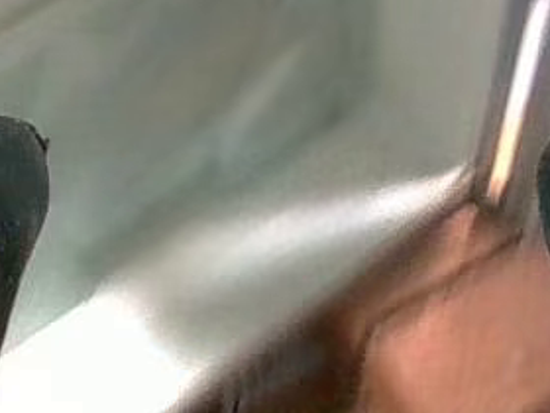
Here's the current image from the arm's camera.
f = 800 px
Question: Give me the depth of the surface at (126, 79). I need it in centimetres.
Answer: approximately 35.4 cm

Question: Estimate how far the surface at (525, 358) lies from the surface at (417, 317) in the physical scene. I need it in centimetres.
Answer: approximately 7.3 cm

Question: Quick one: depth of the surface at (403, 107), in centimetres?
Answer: approximately 52.3 cm

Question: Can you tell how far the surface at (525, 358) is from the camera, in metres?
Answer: approximately 0.537 m

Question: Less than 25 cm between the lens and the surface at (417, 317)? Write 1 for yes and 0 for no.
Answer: 0

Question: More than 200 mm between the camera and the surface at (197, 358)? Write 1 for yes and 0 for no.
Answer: 1

